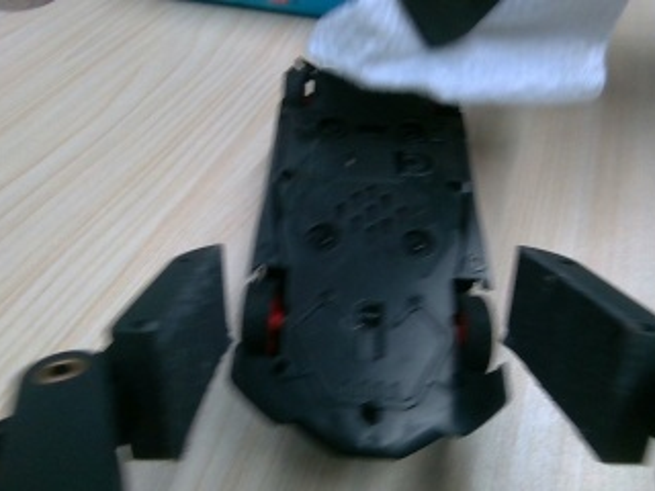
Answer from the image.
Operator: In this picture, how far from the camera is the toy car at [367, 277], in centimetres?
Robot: 9.7
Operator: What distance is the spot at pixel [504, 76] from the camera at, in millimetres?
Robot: 135
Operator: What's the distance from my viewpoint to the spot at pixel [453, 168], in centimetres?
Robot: 12.1
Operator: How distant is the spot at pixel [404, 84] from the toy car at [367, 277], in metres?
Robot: 0.069
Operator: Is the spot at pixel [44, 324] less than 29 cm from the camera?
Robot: Yes.
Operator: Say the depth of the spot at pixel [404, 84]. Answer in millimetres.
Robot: 135
